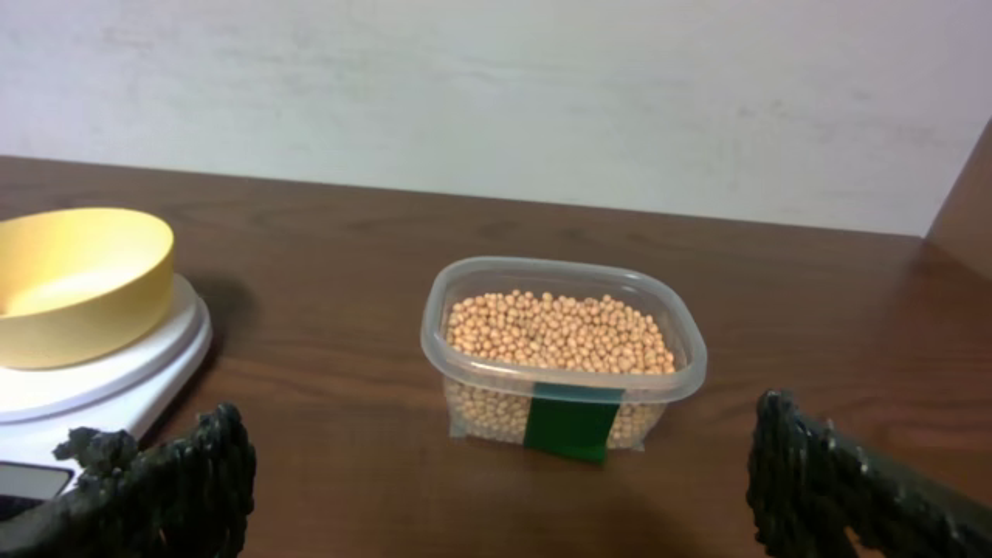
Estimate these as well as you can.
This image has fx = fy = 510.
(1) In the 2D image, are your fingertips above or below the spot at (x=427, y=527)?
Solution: Above.
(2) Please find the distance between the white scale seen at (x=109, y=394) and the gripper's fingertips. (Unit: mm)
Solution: 275 mm.
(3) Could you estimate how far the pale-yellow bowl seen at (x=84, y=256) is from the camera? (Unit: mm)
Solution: 324 mm.
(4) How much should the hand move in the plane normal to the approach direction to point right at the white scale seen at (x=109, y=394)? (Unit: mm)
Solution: Left 209 mm, down 100 mm.
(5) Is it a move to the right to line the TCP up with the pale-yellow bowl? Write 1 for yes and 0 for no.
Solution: 0
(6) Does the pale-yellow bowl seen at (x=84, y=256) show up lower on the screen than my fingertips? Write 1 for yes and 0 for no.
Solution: 0.
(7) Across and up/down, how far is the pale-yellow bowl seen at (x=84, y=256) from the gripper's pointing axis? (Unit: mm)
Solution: Left 266 mm, down 51 mm.
